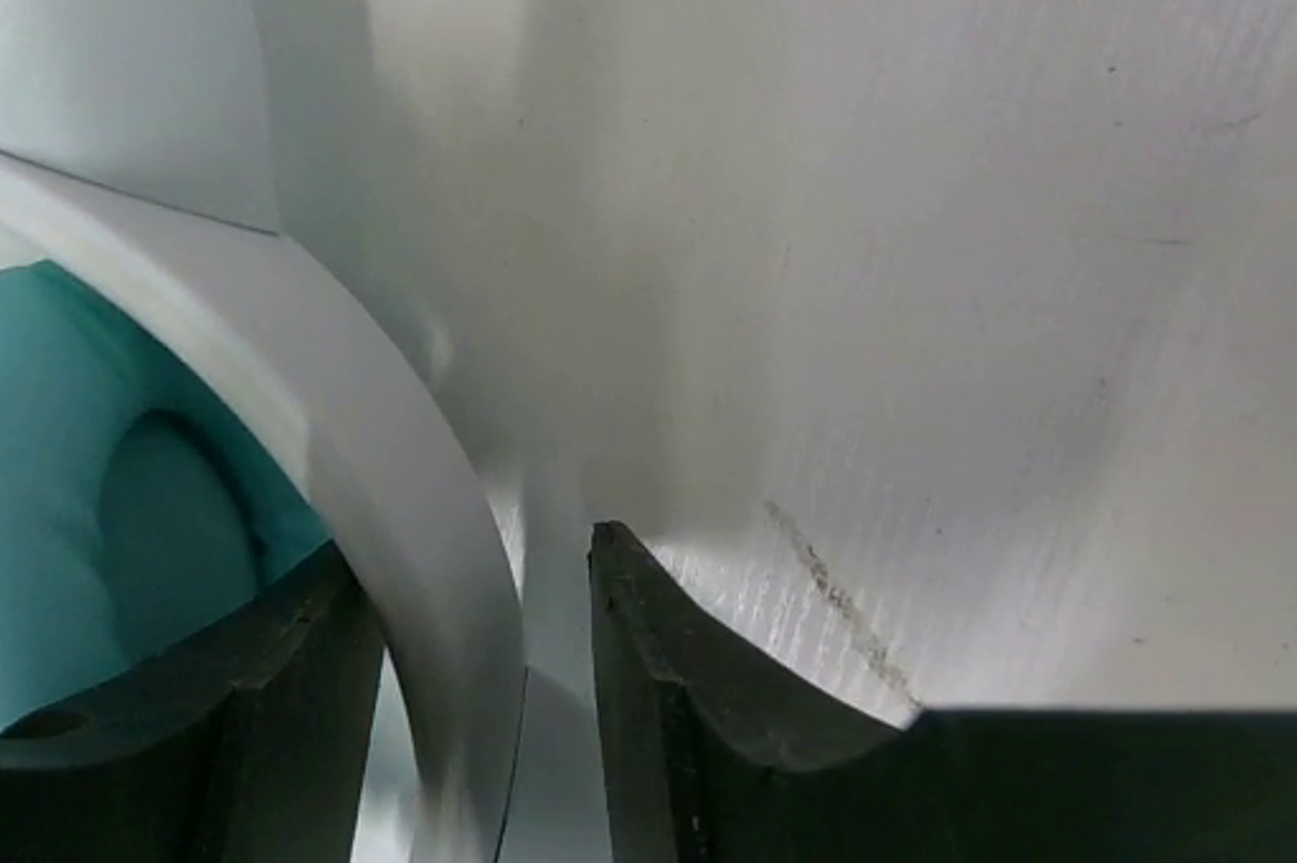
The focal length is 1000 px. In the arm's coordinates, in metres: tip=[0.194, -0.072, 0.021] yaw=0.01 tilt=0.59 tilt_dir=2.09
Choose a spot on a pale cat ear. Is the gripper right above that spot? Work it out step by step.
Pale cat ear: pixel (87, 44)
Going straight down, the gripper lands at: (510, 513)
Offset right in the image ~ -0.040 m
Offset up in the image ~ 0.070 m
Image right, in the arm's axes = (cos(yaw), sin(yaw)) = (cos(0.01), sin(0.01)) = (1.000, 0.010)
Image up, in the arm's axes = (-sin(yaw), cos(yaw)) = (-0.010, 1.000)
Move = offset right * image right + offset up * image up = -0.040 * (1.000, 0.010) + 0.070 * (-0.010, 1.000) = (-0.041, 0.070) m
Target = tip + move = (0.194, -0.072) + (-0.041, 0.070) = (0.153, -0.002) m
Distance to move = sqrt((-0.041)**2 + 0.070**2) = 0.081 m
Lined up (within 0.02 m)? 0.081 >= 0.02, so no
